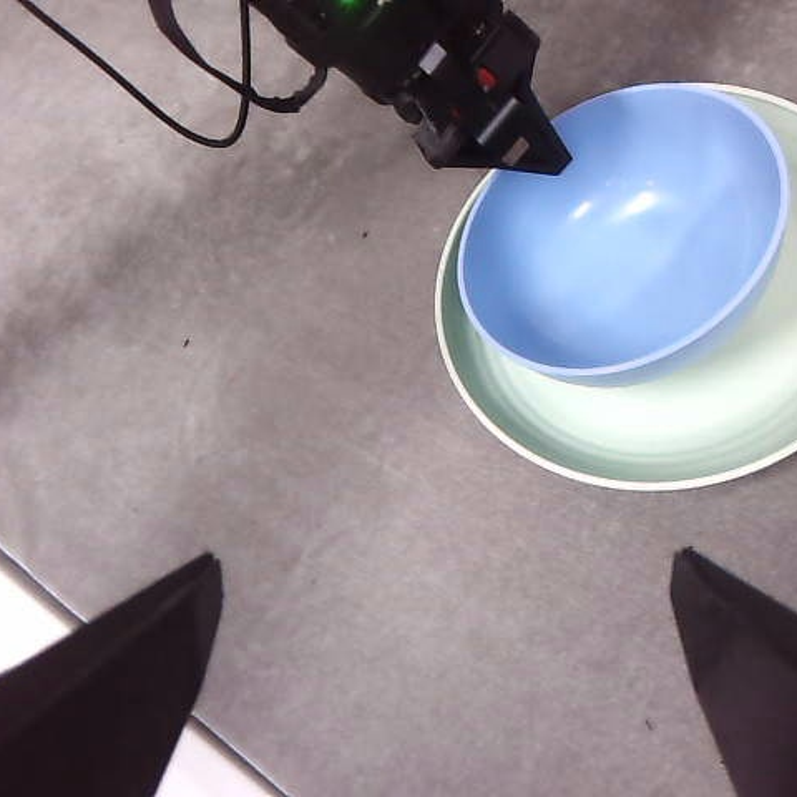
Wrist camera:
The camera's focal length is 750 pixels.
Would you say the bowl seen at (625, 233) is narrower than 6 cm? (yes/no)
no
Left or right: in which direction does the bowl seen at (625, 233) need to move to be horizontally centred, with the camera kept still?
left
